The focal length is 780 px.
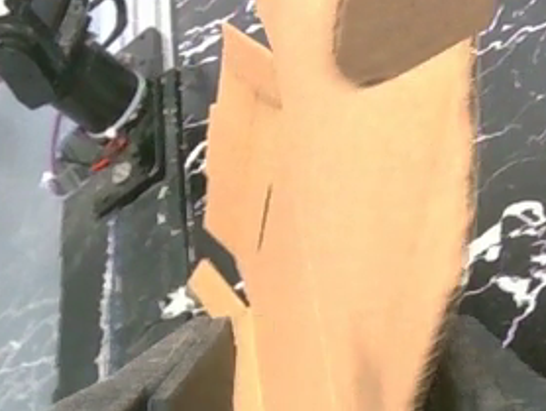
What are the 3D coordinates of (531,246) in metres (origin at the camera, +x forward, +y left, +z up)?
(0.339, -0.117, -0.019)

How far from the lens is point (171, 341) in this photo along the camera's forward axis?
5.18 inches

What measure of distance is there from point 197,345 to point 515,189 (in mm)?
266

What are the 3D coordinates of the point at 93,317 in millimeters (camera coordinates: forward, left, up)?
(548, 122, -78)

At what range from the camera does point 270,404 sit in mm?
381

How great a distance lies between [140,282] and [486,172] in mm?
257

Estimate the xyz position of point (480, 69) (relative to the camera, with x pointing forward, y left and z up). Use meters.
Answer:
(0.420, -0.114, 0.075)

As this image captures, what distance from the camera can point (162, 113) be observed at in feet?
2.08

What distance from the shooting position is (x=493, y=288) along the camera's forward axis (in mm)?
342

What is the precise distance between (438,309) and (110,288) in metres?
0.47

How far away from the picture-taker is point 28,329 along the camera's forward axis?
59.8cm

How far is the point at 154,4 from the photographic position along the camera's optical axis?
2.482 ft

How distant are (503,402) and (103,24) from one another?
0.76 metres

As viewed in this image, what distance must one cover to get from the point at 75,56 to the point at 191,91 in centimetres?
8.8

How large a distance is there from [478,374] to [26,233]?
2.053ft

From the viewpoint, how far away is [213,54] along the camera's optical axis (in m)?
0.63

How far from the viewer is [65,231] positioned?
639 millimetres

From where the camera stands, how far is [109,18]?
2.600ft
